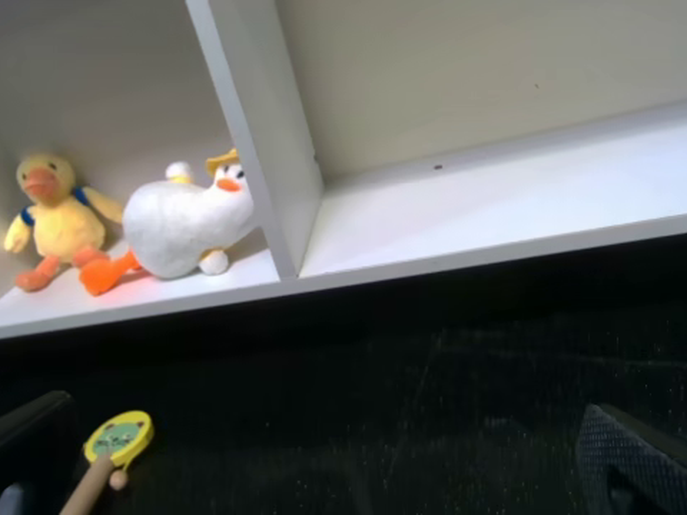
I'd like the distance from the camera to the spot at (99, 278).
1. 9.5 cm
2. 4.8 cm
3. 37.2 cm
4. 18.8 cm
3
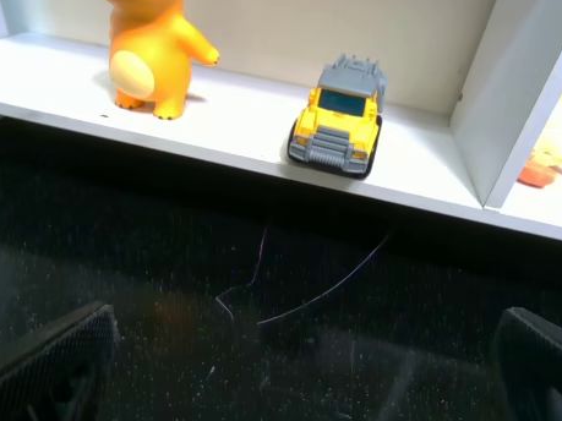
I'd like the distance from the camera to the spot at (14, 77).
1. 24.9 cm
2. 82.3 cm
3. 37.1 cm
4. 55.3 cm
3
